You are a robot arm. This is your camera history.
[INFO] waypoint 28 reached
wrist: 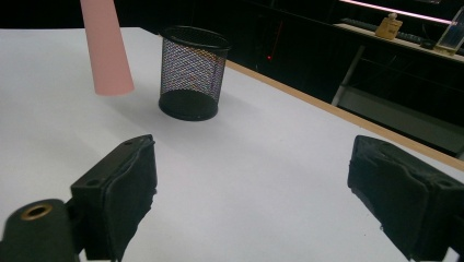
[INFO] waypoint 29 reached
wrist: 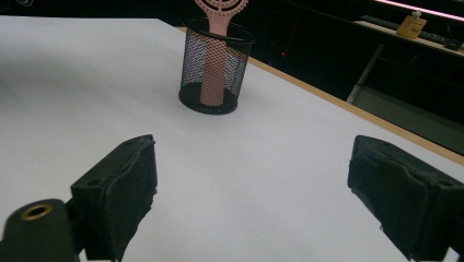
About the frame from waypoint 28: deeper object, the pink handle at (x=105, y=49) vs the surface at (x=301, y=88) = The surface at (x=301, y=88).
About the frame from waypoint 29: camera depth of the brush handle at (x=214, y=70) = 27.5cm.
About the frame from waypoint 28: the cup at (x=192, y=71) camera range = 27.4cm.
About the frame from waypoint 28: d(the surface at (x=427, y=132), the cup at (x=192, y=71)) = 167.0cm.
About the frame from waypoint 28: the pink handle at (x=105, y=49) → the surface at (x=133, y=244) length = 14.2cm.
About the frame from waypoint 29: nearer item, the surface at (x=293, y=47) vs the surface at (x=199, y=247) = The surface at (x=199, y=247).
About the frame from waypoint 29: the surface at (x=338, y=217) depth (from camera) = 21.0cm.
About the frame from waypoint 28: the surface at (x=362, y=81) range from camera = 154.4cm.
